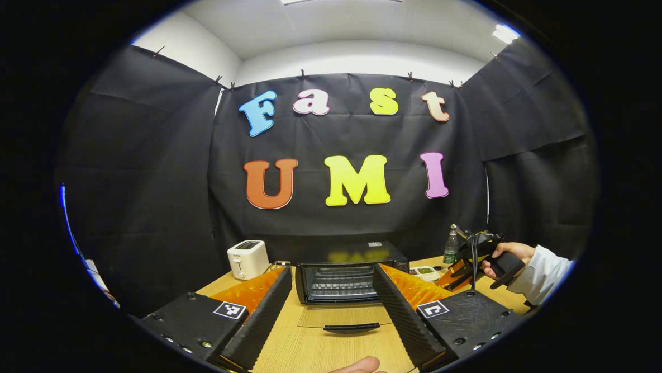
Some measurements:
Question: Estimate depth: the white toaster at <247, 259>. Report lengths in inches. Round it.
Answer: ~23 in.

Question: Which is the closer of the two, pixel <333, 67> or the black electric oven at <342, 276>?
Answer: The black electric oven at <342, 276>.

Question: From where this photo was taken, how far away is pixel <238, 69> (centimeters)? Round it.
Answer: ~119 cm.

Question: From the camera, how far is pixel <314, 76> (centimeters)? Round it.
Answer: ~100 cm.

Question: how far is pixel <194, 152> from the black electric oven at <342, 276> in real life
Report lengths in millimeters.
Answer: ~1062 mm.

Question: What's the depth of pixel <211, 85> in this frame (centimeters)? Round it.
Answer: ~83 cm.

